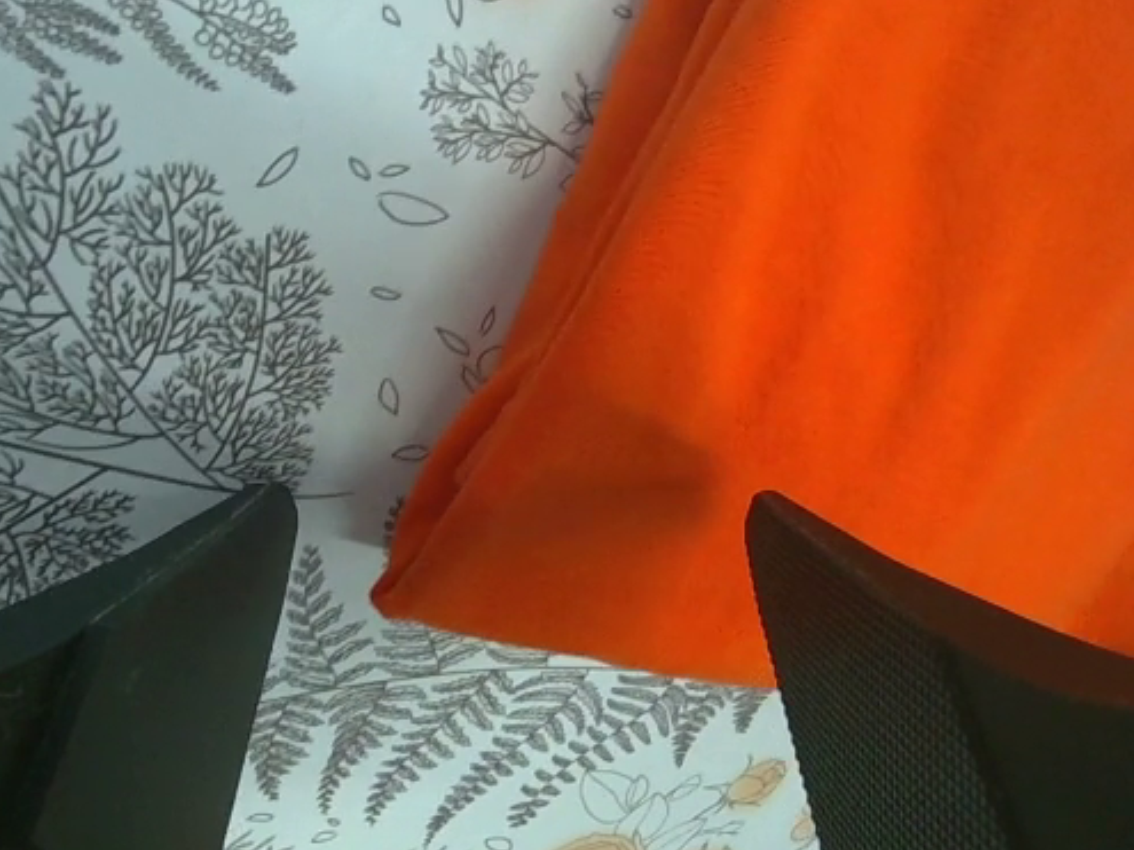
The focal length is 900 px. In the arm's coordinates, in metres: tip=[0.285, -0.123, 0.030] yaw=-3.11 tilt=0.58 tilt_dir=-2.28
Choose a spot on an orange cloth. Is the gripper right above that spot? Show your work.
Orange cloth: pixel (908, 257)
Spot straight below the gripper: (509, 508)
Error right in the picture ≈ 0.075 m
Error up in the picture ≈ 0.036 m
Picture right, in the arm's axes = (cos(yaw), sin(yaw)) = (cos(-3.11), sin(-3.11)) = (-1.000, -0.032)
Picture up, in the arm's axes = (-sin(yaw), cos(yaw)) = (0.032, -1.000)
Move = error right × picture right + error up × picture up = 0.075 × (-1.000, -0.032) + 0.036 × (0.032, -1.000) = (-0.074, -0.038) m
Goal = tip + move = (0.285, -0.123) + (-0.074, -0.038) = (0.211, -0.161) m
Length of the move = √((-0.074)² + (-0.038)²) = 0.083 m
Lined up (within 0.02 m)? 0.083 ≥ 0.02, so no
